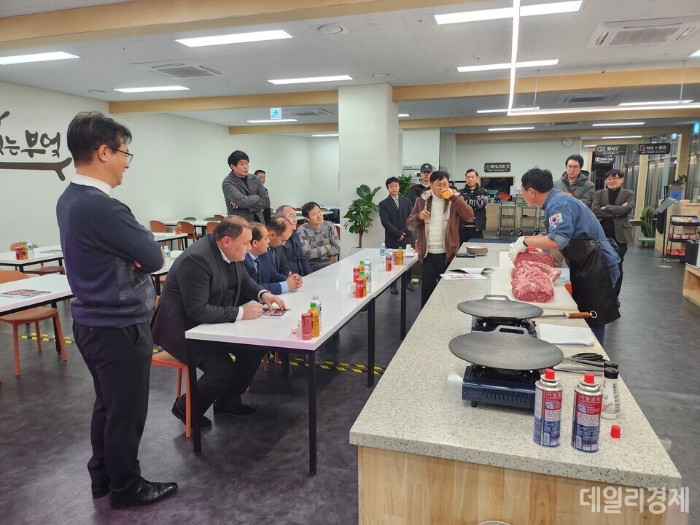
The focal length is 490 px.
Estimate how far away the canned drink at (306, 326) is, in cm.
264.7
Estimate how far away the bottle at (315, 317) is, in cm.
261.8
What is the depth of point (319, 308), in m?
2.75
